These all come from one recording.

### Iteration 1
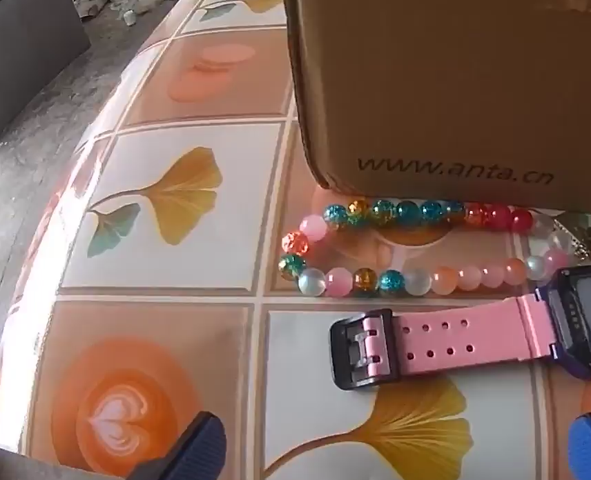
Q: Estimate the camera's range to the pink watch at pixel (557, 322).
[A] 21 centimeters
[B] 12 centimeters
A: B
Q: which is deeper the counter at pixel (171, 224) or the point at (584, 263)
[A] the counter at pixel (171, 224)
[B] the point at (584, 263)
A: A

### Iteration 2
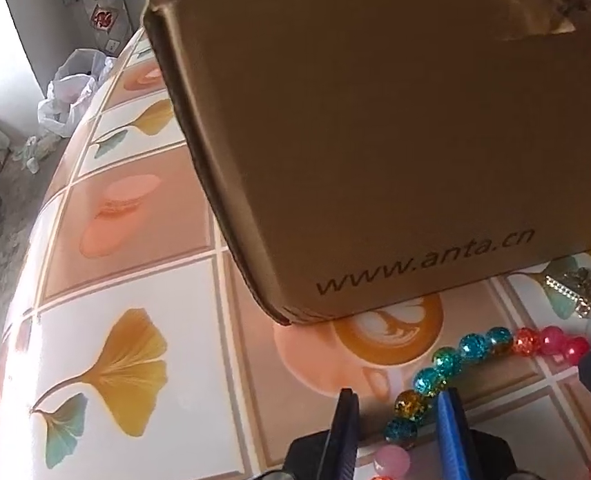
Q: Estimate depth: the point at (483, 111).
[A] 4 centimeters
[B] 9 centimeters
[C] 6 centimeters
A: B

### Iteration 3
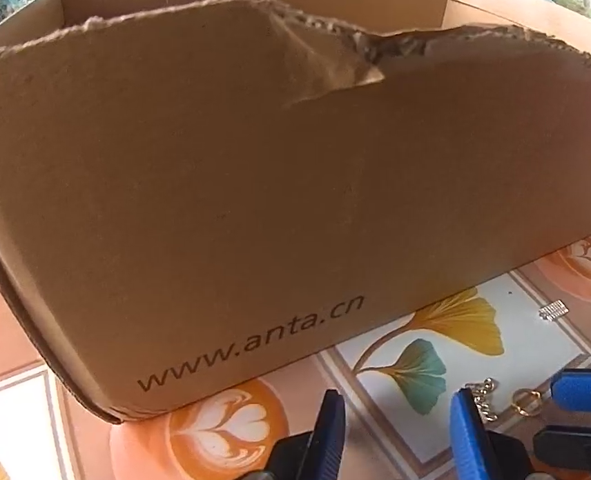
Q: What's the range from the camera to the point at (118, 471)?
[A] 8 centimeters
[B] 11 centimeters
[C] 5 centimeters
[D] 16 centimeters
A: B
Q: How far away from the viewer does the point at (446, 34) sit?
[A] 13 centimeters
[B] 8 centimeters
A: B
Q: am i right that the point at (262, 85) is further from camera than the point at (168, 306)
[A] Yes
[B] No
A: B
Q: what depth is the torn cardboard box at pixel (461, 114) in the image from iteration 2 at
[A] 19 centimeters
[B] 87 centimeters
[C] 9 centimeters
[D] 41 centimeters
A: C
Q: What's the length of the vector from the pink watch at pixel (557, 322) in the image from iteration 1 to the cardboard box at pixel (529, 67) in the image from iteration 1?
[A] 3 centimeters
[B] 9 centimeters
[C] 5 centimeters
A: B
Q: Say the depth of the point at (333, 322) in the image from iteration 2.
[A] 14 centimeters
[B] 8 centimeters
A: A
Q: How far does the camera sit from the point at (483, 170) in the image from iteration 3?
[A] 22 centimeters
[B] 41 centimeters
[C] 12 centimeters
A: C
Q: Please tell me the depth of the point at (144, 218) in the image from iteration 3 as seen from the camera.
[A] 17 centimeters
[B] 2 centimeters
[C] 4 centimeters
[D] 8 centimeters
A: D
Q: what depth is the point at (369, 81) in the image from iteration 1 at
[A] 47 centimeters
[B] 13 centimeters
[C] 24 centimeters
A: B
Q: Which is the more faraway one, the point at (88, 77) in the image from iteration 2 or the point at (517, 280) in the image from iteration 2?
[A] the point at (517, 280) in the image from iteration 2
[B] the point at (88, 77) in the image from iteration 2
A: B
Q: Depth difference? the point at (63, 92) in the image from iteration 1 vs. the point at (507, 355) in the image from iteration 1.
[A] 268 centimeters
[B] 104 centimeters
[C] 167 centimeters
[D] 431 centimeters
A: B
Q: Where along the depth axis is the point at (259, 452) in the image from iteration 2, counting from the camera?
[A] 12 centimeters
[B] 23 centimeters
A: A
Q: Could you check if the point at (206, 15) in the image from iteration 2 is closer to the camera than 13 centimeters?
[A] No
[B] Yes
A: B
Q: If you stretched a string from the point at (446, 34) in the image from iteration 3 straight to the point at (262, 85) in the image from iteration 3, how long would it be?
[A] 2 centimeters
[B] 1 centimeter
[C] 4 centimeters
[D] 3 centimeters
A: C
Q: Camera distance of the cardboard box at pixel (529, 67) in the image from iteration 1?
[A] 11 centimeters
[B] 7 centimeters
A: A
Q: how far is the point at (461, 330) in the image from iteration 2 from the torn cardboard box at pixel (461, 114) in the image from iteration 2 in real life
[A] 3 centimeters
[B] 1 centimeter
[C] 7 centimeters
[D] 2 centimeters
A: C
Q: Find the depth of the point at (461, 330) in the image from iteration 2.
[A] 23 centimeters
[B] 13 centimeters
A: B
